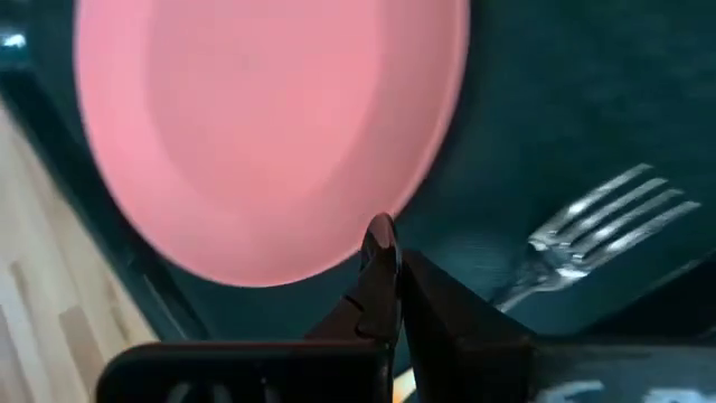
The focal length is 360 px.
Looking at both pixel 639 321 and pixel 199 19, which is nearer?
pixel 639 321

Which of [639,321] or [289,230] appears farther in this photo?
[289,230]

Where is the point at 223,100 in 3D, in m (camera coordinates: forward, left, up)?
(0.221, 0.087, 0.062)

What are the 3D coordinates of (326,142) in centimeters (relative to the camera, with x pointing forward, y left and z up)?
(19.6, 2.1, 3.1)

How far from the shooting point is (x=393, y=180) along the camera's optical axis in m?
0.182

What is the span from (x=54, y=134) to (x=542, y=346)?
0.359 meters

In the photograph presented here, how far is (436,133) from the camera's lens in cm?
16.9

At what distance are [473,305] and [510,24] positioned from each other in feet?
0.450

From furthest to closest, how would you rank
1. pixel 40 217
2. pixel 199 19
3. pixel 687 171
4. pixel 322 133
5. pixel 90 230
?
pixel 40 217
pixel 90 230
pixel 199 19
pixel 322 133
pixel 687 171

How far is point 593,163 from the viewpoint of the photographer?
149 millimetres

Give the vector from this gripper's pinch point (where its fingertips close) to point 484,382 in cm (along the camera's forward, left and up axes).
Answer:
(-6.2, -0.5, -0.6)

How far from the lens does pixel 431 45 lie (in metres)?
0.167

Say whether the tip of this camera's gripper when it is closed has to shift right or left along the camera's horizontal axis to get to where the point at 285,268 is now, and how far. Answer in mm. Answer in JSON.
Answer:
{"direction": "left", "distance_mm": 55}

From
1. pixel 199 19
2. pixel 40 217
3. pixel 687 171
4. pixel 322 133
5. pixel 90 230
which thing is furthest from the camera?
pixel 40 217

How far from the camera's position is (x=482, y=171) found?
16.7 cm

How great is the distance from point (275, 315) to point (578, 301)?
16.3 cm

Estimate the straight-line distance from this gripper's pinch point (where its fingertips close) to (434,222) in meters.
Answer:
0.072

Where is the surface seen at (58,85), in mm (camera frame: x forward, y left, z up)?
(288, 247, 93)

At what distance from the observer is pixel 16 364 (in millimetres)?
352

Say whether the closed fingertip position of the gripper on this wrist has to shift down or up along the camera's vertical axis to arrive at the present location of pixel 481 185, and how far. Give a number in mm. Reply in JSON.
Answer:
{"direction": "up", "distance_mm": 26}

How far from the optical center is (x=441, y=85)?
0.166 metres

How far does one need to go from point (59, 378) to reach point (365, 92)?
1.241 ft

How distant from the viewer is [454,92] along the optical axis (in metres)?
0.165

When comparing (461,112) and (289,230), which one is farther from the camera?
(289,230)

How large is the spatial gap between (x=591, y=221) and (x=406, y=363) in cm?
11.1

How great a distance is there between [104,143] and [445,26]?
9.01 inches

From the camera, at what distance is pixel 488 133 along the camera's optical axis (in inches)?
6.46
